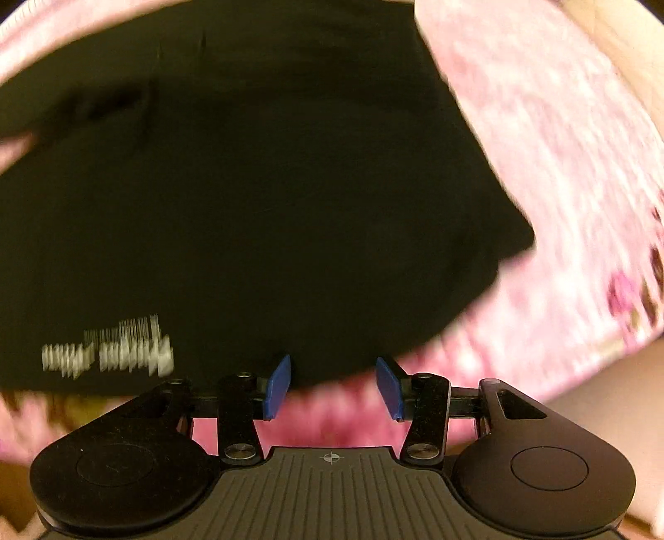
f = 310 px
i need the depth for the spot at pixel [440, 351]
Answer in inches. 6.8
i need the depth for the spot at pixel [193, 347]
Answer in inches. 6.1
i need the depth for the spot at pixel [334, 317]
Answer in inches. 6.5
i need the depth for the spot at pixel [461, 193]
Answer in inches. 7.4
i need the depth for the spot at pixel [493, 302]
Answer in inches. 7.2
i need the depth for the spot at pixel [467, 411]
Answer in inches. 3.4
